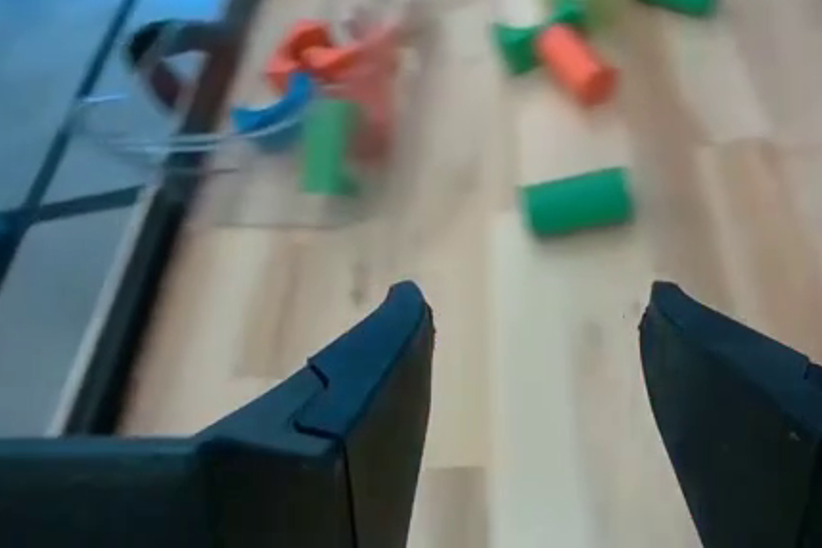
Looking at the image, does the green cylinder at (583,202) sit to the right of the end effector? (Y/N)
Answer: Y.
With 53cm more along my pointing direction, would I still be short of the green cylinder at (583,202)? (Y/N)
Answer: N.
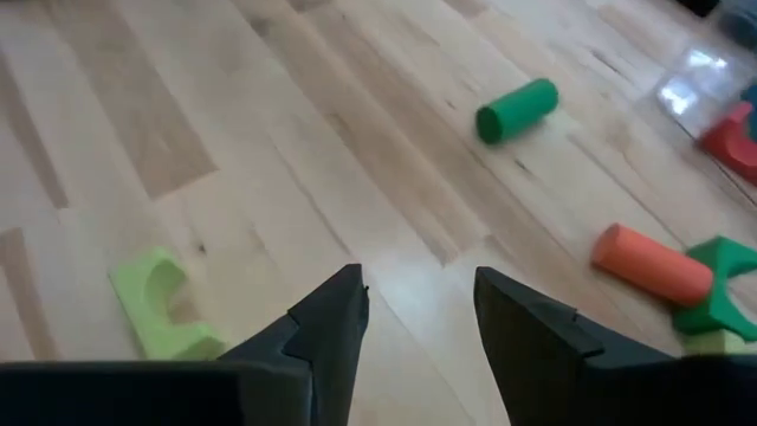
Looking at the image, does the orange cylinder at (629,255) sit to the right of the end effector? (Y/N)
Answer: Y.
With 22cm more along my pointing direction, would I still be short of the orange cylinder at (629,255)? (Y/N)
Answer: N.
